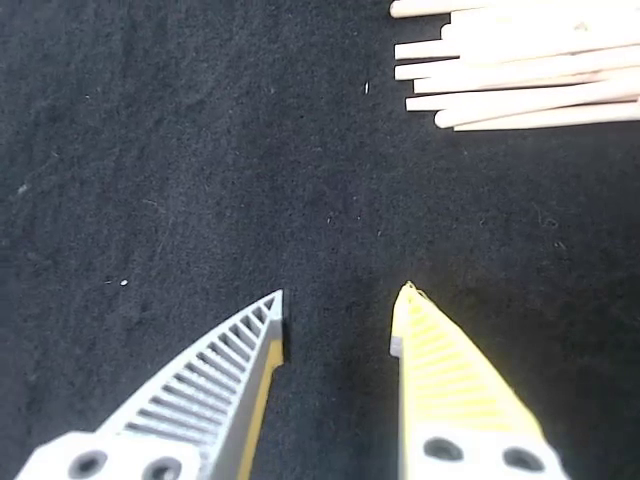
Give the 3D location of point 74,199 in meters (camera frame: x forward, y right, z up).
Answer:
(0.179, -0.092, 0.014)

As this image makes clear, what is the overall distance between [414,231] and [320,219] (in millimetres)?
32

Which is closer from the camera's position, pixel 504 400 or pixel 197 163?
pixel 504 400

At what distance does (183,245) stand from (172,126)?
4.8cm

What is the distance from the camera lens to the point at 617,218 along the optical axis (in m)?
0.14

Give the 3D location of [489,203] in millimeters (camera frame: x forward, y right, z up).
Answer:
(147, 58, 10)

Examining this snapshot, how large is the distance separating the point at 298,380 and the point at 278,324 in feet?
0.12

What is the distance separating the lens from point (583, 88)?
144 mm

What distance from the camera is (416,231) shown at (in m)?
0.15

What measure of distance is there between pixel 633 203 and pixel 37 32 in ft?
0.79

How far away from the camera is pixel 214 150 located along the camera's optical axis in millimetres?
171

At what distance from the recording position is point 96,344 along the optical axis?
164 millimetres

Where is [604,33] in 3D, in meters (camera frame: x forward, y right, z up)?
(0.143, 0.093, 0.063)

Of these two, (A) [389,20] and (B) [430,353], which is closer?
(B) [430,353]

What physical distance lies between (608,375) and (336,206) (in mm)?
95

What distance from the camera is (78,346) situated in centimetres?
16.6

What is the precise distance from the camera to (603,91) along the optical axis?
142 millimetres

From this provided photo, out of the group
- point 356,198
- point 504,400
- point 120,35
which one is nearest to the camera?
point 504,400

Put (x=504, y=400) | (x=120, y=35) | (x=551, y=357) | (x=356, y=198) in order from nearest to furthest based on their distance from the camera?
(x=504, y=400), (x=551, y=357), (x=356, y=198), (x=120, y=35)

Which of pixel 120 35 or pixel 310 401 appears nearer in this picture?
pixel 310 401

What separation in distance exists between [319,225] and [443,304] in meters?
0.05

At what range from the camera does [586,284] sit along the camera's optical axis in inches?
5.37

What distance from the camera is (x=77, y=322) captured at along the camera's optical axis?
16.8 centimetres
